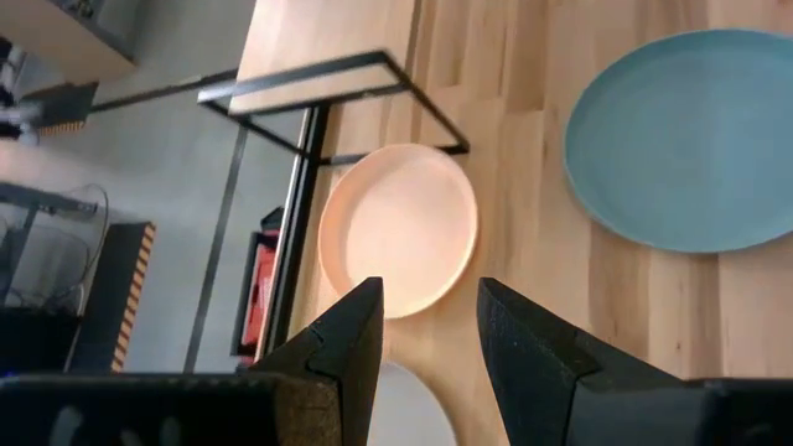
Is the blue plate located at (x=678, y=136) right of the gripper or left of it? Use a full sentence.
Measured against the claw, the blue plate located at (x=678, y=136) lies right.
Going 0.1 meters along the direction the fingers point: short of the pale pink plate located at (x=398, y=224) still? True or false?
true
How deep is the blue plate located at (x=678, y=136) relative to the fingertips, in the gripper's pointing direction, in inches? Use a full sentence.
To be level with the blue plate located at (x=678, y=136), the gripper must still advance 9.4 inches.
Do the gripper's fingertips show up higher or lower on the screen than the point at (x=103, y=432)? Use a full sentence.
In the frame, the gripper's fingertips appear higher than the point at (x=103, y=432).
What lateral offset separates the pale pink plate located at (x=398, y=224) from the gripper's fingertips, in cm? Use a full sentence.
The lateral move that lines the hand up with the pale pink plate located at (x=398, y=224) is 1.2 centimeters left.
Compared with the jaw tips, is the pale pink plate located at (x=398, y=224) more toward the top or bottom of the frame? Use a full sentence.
The pale pink plate located at (x=398, y=224) is closer to the top edge than the jaw tips.
